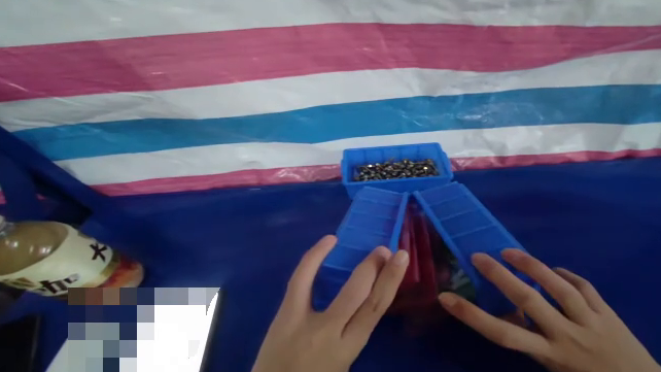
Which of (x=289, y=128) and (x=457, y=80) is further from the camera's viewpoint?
(x=289, y=128)

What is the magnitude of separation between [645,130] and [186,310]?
760 millimetres

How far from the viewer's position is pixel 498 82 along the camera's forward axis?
396 mm

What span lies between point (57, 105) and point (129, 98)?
0.080 meters

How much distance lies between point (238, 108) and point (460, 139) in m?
0.325

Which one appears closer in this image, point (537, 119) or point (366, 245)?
point (366, 245)

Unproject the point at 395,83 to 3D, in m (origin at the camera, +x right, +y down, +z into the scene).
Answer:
(0.087, -0.179, 0.404)

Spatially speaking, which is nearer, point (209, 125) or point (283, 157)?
point (209, 125)

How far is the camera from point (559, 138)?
0.452 metres

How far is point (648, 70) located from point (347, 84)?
15.73 inches

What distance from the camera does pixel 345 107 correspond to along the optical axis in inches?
17.29

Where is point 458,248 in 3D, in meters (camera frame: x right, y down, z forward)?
(0.108, 0.068, 0.265)

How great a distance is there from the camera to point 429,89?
41.8cm

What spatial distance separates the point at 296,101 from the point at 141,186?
0.951ft

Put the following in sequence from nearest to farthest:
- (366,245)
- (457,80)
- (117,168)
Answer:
1. (366,245)
2. (457,80)
3. (117,168)

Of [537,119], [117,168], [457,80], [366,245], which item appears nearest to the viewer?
[366,245]

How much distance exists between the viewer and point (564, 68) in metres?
0.374

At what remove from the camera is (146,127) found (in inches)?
17.88

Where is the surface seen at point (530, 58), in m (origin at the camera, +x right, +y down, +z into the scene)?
(0.237, -0.198, 0.335)

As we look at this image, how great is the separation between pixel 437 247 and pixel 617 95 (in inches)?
15.49

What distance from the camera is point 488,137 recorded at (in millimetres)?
458

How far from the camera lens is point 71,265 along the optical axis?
0.348m

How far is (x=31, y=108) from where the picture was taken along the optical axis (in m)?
0.415
